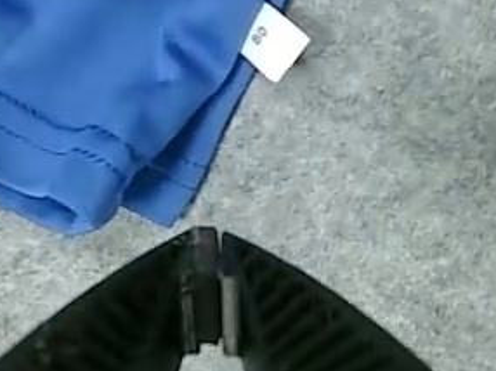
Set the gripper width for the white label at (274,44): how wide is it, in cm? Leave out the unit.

1.4

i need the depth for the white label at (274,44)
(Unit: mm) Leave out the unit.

189

